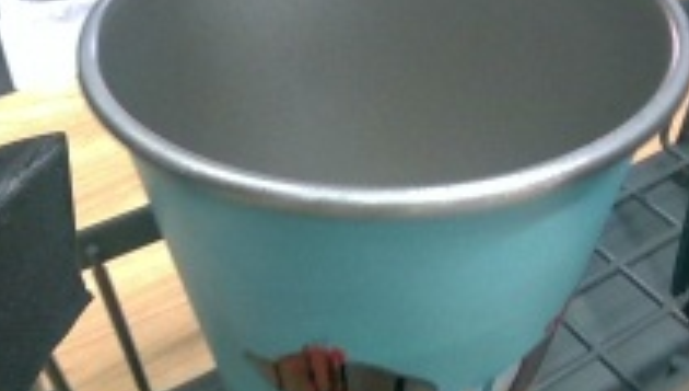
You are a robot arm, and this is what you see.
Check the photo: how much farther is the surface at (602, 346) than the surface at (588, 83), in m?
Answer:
~0.073 metres.
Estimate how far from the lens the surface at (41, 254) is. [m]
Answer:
~0.084 metres.
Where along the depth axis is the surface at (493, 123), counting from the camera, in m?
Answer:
~0.145 metres.
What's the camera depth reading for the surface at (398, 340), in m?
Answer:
~0.096 metres.
